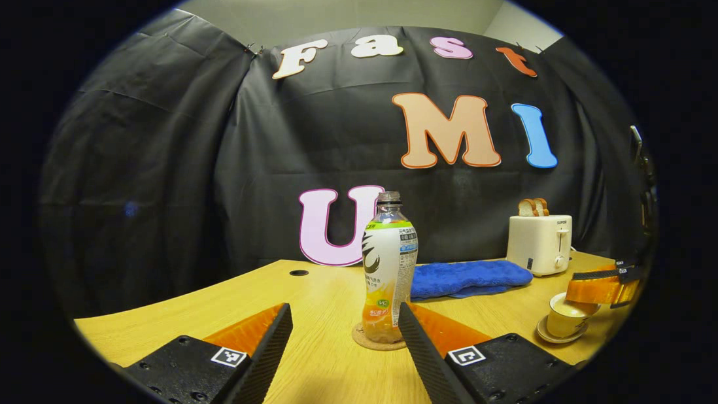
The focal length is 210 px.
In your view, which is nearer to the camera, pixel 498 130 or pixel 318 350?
pixel 318 350

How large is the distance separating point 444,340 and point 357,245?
62.8 centimetres

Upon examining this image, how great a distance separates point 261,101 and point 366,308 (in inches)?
41.02

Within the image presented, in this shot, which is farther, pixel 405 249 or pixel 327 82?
pixel 327 82

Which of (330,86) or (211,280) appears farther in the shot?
(330,86)

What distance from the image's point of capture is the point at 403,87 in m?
0.70

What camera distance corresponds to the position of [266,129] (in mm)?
813

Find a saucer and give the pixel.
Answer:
(557,335)

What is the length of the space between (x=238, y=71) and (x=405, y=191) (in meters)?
1.12

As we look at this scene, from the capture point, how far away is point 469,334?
8.2cm

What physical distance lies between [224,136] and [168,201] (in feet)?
1.34

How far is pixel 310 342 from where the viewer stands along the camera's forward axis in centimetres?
21.3

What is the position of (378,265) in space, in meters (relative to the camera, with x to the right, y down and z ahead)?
(0.021, 0.074, 0.205)

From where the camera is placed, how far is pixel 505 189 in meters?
0.64

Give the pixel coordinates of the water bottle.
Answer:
(390, 263)

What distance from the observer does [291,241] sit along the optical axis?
755 mm

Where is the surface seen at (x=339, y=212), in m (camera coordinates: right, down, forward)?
(-0.074, 0.045, 0.771)

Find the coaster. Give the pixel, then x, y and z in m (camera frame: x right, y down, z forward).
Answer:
(371,343), at (0.018, 0.201, 0.207)

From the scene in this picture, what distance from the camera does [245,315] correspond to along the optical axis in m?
0.27

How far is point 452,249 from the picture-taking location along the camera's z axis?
68.3 cm
